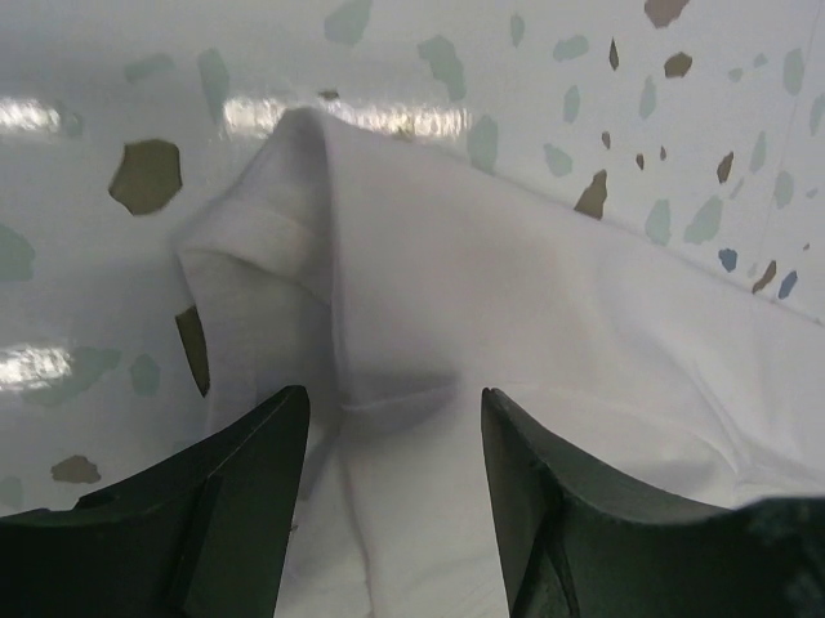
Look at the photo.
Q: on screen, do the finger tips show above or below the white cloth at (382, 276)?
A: In the shot, the finger tips are below the white cloth at (382, 276).
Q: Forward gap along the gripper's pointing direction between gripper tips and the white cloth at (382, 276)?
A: Estimated 2.7 cm.
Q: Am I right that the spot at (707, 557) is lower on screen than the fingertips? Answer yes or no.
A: Yes.
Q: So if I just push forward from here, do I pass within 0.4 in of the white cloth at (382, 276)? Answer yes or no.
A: no
